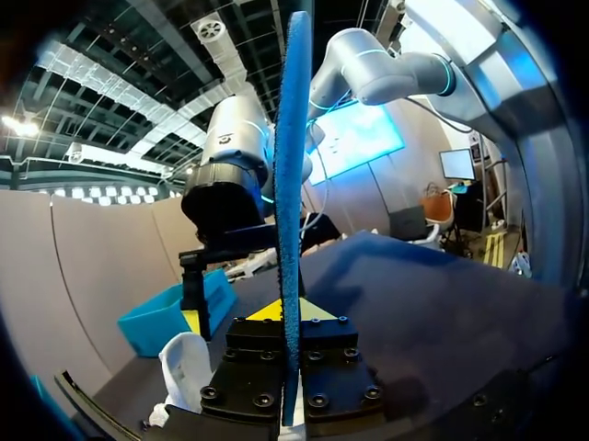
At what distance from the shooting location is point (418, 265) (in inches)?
15.05

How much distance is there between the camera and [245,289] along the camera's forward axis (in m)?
0.80

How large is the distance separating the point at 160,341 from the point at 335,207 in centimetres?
197.1

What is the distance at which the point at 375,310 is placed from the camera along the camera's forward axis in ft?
1.04

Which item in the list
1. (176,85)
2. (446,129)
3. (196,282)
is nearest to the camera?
(196,282)

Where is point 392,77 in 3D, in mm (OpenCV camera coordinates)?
(188, -278, 251)

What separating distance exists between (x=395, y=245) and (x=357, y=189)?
61.85 inches

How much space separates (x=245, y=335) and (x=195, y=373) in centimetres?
13.9

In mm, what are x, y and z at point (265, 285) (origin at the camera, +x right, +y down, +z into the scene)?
(-112, 249, 772)

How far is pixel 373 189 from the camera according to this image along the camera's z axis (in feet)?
6.64

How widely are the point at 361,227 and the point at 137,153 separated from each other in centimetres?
654.2

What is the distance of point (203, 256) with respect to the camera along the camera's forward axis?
0.649ft

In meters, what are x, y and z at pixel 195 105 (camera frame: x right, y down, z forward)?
(-2.646, -3.275, 4.086)

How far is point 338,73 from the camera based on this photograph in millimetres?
328

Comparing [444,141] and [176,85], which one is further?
[176,85]

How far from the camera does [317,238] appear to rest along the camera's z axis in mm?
1733

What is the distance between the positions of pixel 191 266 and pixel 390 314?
31.3 cm

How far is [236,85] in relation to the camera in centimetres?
404.2

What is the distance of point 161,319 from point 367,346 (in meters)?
0.45

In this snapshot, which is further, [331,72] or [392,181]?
[392,181]

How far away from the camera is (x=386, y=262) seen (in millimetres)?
494

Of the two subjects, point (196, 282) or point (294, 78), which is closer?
point (294, 78)

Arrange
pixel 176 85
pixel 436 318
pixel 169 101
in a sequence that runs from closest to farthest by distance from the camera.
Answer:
pixel 436 318 < pixel 176 85 < pixel 169 101
